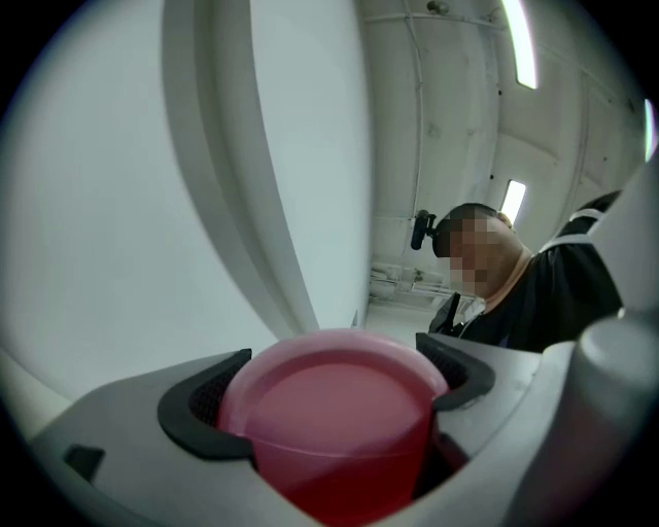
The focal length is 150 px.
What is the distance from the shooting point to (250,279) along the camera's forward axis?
54.9 cm

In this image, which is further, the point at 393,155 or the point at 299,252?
the point at 393,155

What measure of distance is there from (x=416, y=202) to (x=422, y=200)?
338mm

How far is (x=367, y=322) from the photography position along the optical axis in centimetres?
270.3

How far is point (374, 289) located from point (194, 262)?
2837mm

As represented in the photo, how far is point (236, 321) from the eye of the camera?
1.626ft

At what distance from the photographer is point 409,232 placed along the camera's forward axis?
1.961 m

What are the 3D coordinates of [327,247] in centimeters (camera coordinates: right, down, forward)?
(-2.4, -7.3, 74.3)

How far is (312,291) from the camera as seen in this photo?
65.8 centimetres

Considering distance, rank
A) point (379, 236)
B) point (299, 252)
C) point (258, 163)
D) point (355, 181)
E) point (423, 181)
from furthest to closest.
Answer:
point (379, 236) > point (423, 181) > point (355, 181) > point (299, 252) > point (258, 163)

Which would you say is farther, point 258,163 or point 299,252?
point 299,252

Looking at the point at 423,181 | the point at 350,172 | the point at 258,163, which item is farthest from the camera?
the point at 423,181

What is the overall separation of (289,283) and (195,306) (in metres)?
0.361

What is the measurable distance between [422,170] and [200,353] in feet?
7.940

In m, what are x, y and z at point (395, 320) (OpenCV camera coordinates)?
(1.162, 1.071, 2.652)

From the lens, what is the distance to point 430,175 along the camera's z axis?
158.9 centimetres

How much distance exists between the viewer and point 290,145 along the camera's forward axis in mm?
369

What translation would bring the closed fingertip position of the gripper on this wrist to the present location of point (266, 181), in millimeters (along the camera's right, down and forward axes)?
(-186, -271, 259)

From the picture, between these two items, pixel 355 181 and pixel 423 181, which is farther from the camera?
pixel 423 181

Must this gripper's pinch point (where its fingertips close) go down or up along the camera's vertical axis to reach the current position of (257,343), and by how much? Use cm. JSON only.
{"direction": "down", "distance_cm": 30.7}

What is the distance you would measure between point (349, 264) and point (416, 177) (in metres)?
1.284

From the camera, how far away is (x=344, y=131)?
0.672 metres

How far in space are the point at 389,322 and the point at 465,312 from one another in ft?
4.933

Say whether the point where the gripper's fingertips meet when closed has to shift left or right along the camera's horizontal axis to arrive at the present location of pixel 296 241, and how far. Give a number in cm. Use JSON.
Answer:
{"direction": "left", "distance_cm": 12.7}

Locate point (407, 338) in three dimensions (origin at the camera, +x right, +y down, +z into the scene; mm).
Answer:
(1270, 1293, 2355)

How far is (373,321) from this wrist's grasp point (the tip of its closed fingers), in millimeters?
2883

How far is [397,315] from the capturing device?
272.0 cm
